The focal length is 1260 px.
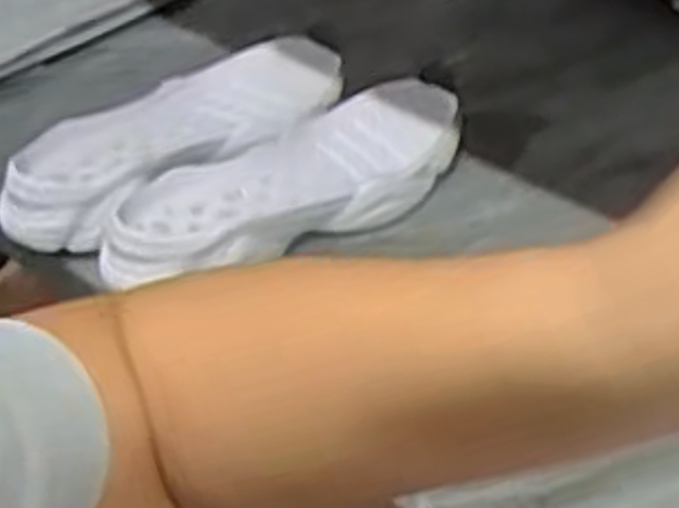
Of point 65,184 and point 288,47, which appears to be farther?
point 288,47

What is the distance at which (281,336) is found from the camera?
1.148ft

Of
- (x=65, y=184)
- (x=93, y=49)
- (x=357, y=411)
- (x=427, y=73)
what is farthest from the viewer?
(x=93, y=49)

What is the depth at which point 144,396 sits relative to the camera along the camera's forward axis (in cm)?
37.2

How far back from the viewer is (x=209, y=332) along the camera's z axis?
36.9cm

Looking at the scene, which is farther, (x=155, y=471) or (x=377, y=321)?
(x=155, y=471)

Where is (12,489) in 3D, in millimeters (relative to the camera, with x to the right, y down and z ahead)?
(-84, 60, 322)

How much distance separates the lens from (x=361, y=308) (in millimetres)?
333

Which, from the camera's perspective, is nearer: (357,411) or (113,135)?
(357,411)

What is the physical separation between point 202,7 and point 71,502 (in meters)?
0.827

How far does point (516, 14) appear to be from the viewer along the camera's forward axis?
3.496ft

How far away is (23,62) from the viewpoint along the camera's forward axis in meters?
1.020

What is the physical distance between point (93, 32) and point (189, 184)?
299 mm

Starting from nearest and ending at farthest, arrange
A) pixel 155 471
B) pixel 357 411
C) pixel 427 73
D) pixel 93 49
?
pixel 357 411
pixel 155 471
pixel 427 73
pixel 93 49

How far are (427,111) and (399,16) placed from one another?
0.218 metres

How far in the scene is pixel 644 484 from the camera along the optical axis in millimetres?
645

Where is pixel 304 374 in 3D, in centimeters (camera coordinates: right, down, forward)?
(-1.0, 3.2, 34.0)

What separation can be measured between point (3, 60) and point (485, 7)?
16.28 inches

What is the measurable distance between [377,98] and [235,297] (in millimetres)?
537

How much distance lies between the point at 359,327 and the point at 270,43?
668mm

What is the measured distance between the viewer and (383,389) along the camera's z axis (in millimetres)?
317

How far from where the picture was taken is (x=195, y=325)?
37.3 cm

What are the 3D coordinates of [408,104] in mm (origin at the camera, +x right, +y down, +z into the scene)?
(49, -107, 899)
